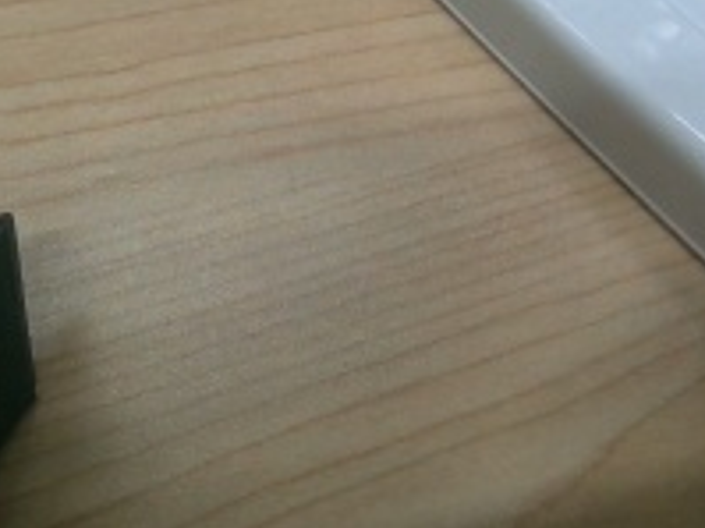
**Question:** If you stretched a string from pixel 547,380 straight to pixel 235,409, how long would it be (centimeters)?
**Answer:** 4.0 cm

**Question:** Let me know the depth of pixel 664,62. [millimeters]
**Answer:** 107 mm

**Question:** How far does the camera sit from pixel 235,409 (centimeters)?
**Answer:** 9.8 cm

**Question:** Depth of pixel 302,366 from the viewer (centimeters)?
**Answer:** 10.0 cm

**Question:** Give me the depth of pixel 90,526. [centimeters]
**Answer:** 9.3 cm

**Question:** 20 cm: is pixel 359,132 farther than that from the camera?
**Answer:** no

